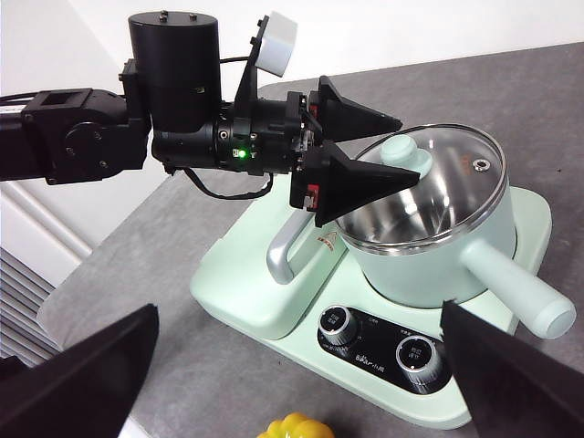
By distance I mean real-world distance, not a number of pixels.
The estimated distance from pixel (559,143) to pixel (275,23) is 16.2 in.
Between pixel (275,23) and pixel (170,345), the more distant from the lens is pixel (170,345).
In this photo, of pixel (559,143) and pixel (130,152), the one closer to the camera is pixel (130,152).
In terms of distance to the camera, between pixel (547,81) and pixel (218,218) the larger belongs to pixel (218,218).
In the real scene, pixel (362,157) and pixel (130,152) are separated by 8.7 in, point to point.
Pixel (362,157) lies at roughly 16.5 in from the camera.
